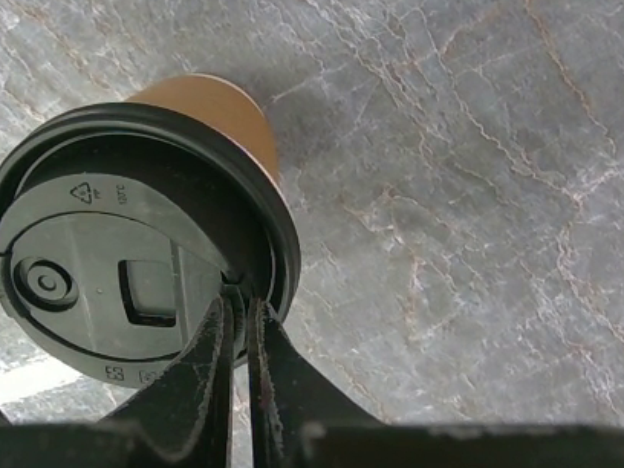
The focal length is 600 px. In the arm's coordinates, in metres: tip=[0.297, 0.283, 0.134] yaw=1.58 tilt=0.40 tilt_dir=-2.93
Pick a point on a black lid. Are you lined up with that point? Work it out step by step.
Black lid: at (124, 211)
Going straight down, the gripper lands at: (243, 304)
Offset right in the picture ~ -0.029 m
Offset up in the picture ~ 0.024 m
Picture right, in the arm's axes = (cos(yaw), sin(yaw)) = (cos(1.58), sin(1.58)) = (-0.009, 1.000)
Picture up, in the arm's axes = (-sin(yaw), cos(yaw)) = (-1.000, -0.009)
Move = offset right * picture right + offset up * picture up = -0.029 * (-0.009, 1.000) + 0.024 * (-1.000, -0.009) = (-0.024, -0.029) m
Target = tip + move = (0.297, 0.283) + (-0.024, -0.029) = (0.273, 0.254) m
Length of the move = sqrt((-0.024)**2 + (-0.029)**2) = 0.038 m
Lined up (within 0.02 m)? 0.038 >= 0.02, so no
